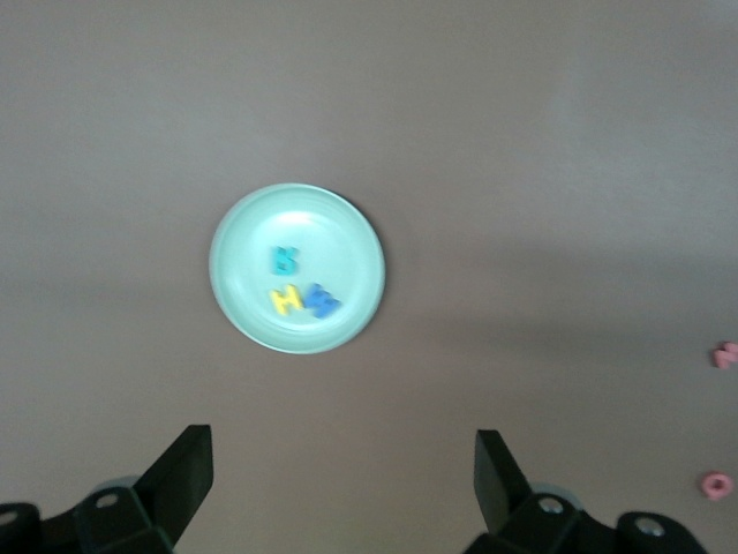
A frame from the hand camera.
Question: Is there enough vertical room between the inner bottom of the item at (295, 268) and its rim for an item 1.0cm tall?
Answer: yes

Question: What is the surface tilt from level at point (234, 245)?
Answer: approx. 28 degrees

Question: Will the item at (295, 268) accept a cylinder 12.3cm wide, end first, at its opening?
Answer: yes

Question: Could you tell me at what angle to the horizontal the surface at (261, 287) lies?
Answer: approx. 1 degree

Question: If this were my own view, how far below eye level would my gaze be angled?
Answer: approx. 80 degrees

